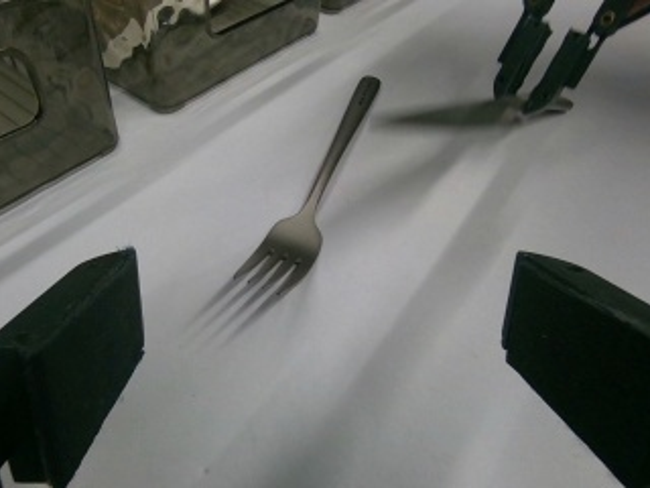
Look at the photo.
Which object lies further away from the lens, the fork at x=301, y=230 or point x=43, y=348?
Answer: fork at x=301, y=230
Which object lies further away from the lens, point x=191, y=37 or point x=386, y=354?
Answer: point x=191, y=37
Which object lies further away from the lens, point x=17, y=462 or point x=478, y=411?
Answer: point x=478, y=411
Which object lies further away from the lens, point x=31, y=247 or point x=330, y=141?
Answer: point x=330, y=141
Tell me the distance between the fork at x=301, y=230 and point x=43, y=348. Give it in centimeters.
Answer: 14.0
